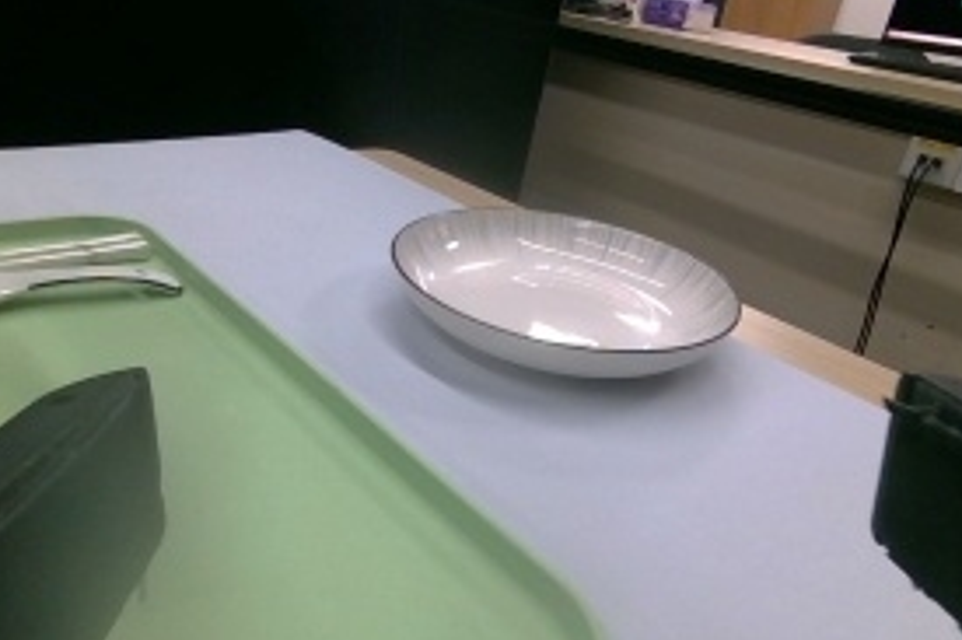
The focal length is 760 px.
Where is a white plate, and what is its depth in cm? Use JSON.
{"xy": [568, 295], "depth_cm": 43.7}
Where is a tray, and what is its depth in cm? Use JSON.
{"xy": [348, 631], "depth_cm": 21.0}
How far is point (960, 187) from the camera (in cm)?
122.8
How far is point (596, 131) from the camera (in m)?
1.718
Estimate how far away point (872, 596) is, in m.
0.250
